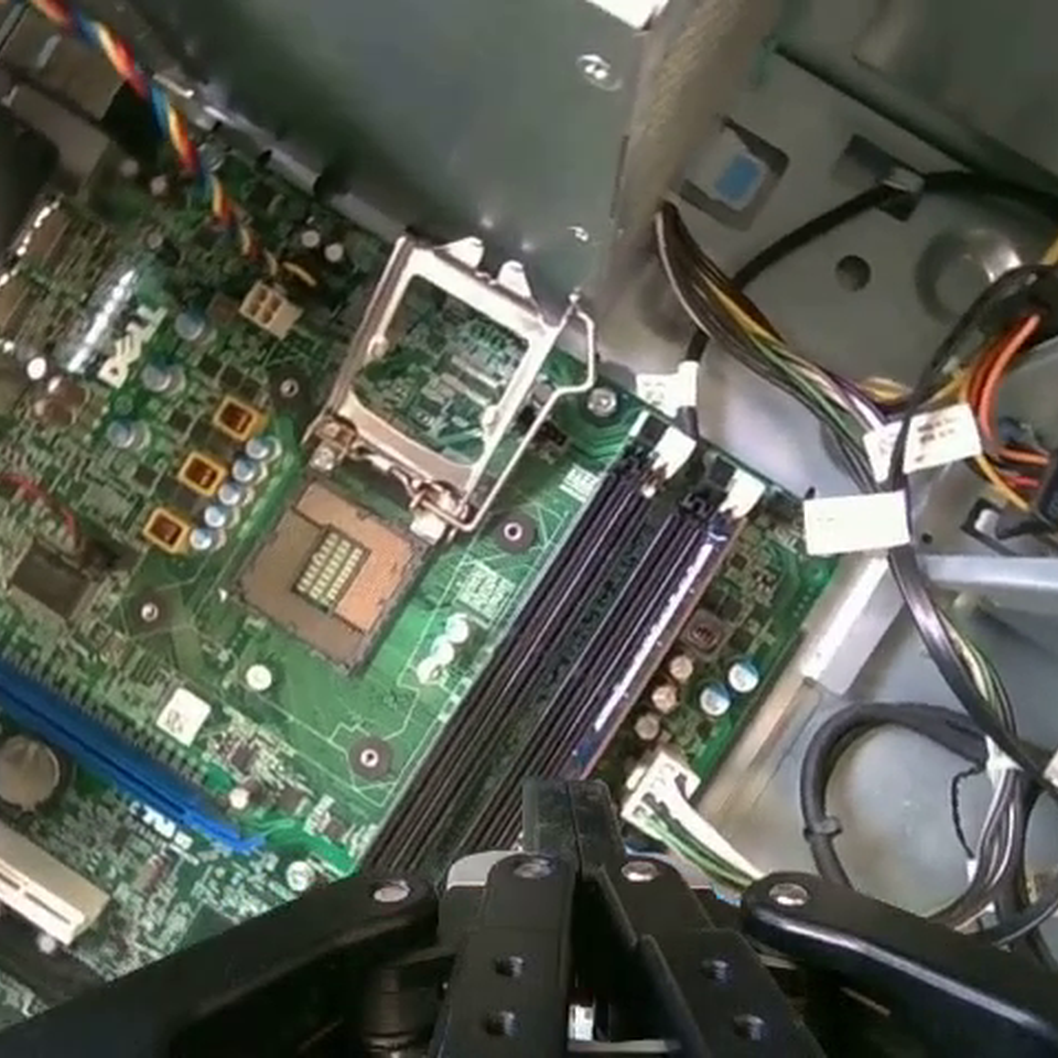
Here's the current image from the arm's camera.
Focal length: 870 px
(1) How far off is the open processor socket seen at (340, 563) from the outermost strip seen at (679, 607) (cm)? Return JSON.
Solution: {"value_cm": 9.5}
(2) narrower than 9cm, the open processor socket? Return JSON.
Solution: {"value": true}
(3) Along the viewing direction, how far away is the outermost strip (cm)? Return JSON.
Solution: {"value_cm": 20.9}
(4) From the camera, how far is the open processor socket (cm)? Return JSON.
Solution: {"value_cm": 24.4}
